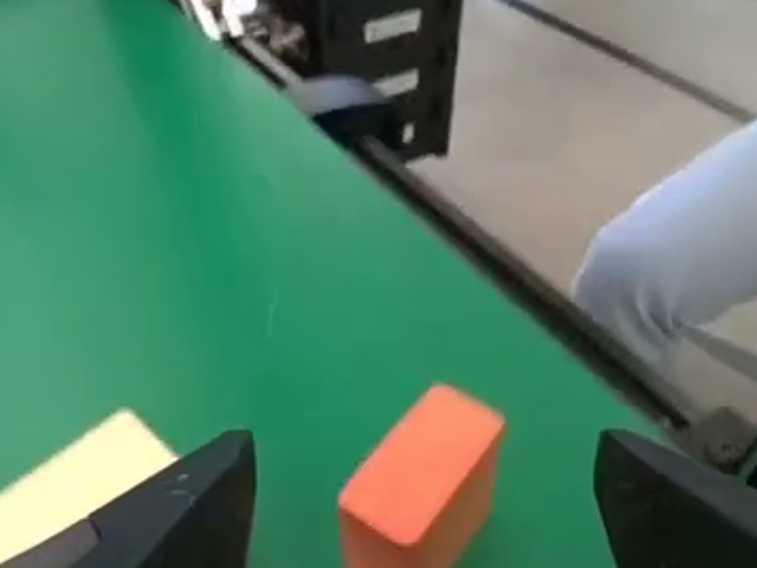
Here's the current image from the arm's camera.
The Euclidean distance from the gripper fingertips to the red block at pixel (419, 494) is 0.004 meters.
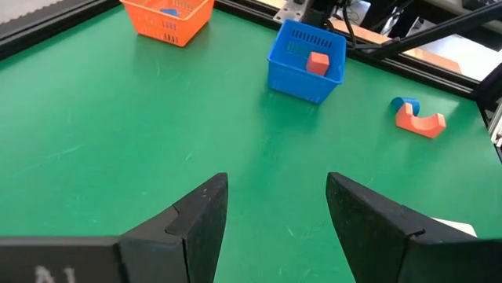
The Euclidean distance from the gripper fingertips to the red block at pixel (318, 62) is 0.367 meters.
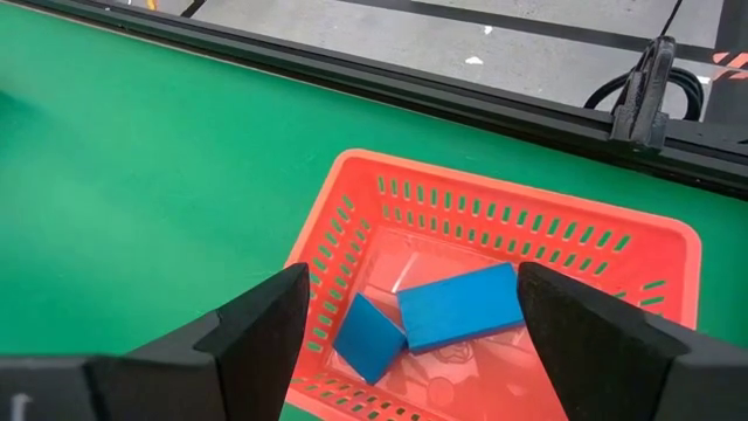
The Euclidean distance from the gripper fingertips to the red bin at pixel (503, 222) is 0.084 meters.
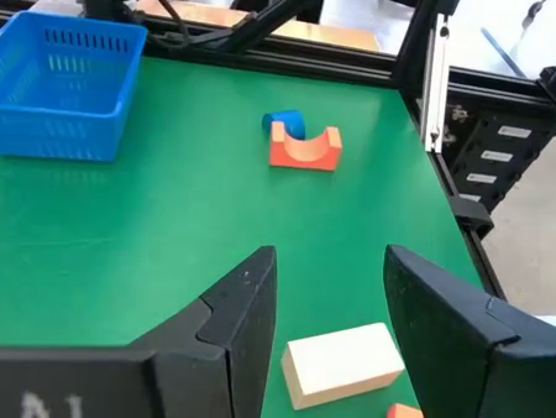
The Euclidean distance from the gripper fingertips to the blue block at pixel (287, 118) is 0.279 meters.
